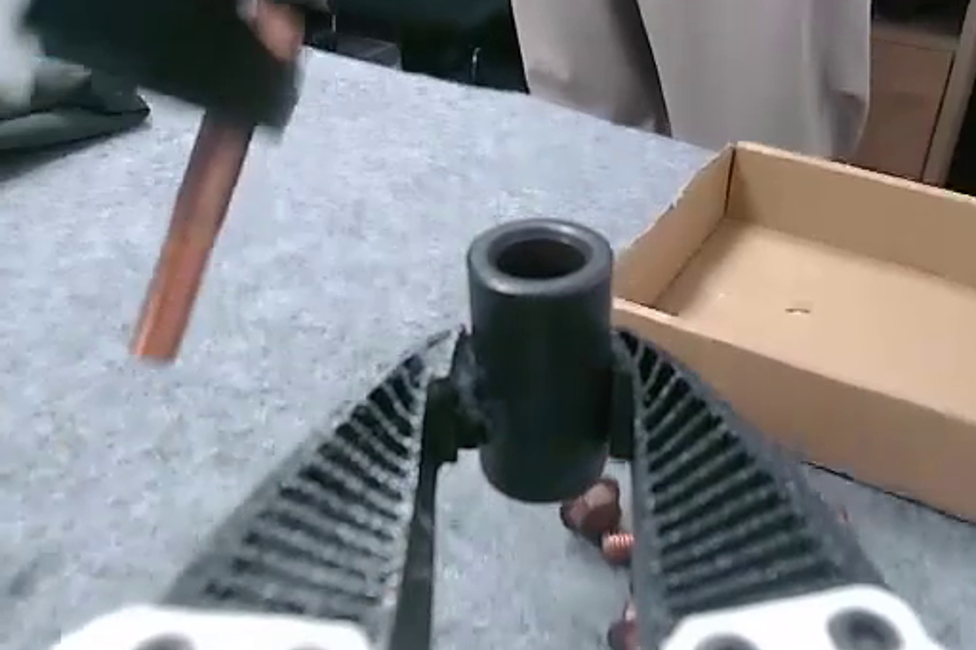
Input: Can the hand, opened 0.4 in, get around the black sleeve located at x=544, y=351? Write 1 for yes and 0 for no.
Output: 0
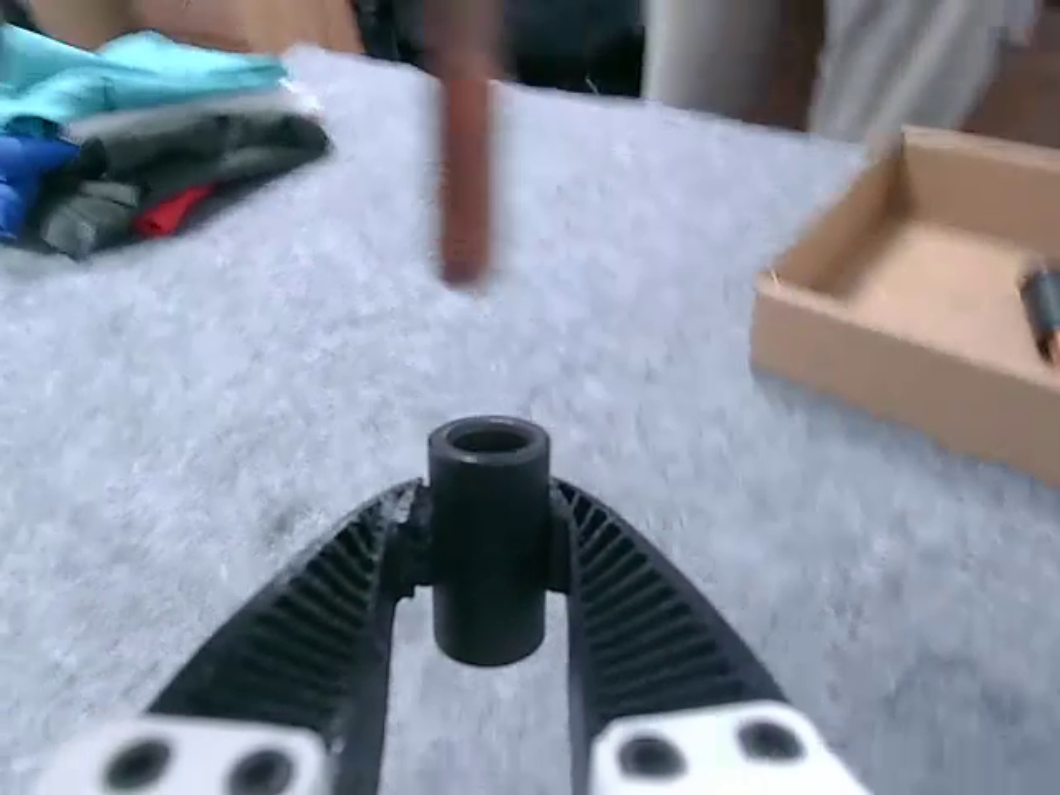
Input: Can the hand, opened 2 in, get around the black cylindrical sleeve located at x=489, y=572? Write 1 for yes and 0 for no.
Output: 1
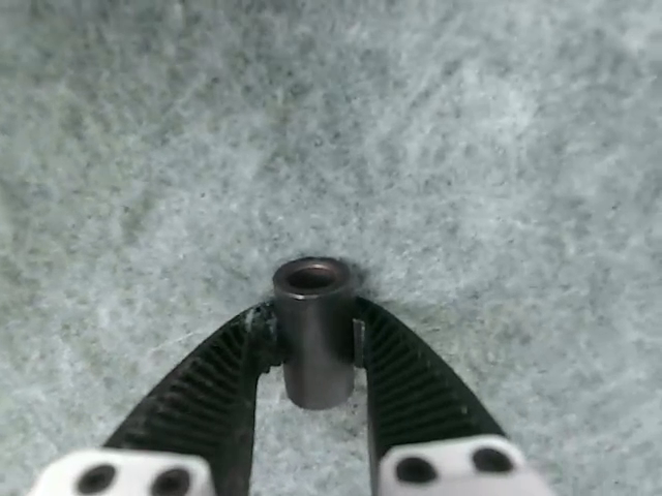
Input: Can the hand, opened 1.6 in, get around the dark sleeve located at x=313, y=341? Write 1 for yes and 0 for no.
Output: 1
